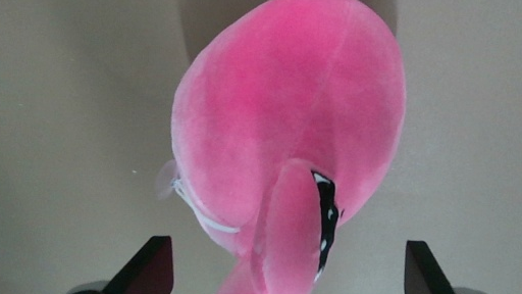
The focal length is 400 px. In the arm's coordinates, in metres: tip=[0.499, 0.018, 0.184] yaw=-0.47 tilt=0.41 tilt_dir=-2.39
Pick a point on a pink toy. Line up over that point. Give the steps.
Pink toy: at (289, 104)
Going straight down, the gripper lands at: (289, 264)
Offset right in the picture ≈ -0.007 m
Offset up in the picture ≈ 0.048 m
Picture right, in the arm's axes = (cos(yaw), sin(yaw)) = (cos(-0.47), sin(-0.47)) = (0.892, -0.453)
Picture up, in the arm's axes = (-sin(yaw), cos(yaw)) = (0.453, 0.892)
Move = offset right × picture right + offset up × picture up = -0.007 × (0.892, -0.453) + 0.048 × (0.453, 0.892) = (0.015, 0.046) m
Goal = tip + move = (0.499, 0.018) + (0.015, 0.046) = (0.514, 0.064) m
Length of the move = √(0.015² + 0.046²) = 0.048 m
Lined up already (within 0.02 m)? 0.048 ≥ 0.02, so no
